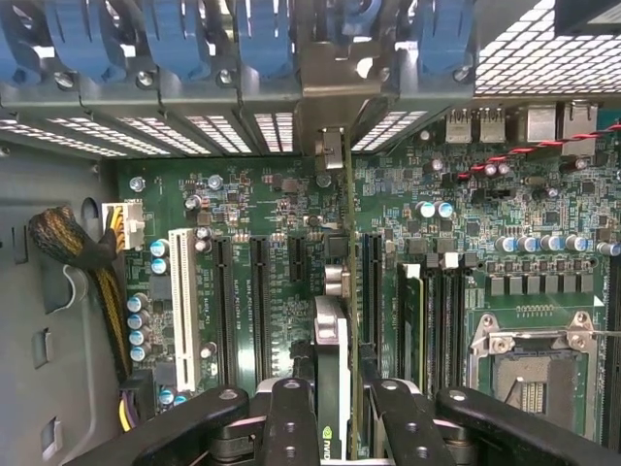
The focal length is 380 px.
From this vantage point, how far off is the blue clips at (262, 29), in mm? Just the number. 83
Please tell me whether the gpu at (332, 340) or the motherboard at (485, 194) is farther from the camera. motherboard
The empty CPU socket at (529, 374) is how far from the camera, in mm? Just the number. 220
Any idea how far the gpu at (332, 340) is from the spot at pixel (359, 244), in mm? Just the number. 86
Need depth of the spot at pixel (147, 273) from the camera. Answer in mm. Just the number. 208
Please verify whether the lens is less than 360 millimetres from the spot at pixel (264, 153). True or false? true
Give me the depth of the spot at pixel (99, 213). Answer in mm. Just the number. 197
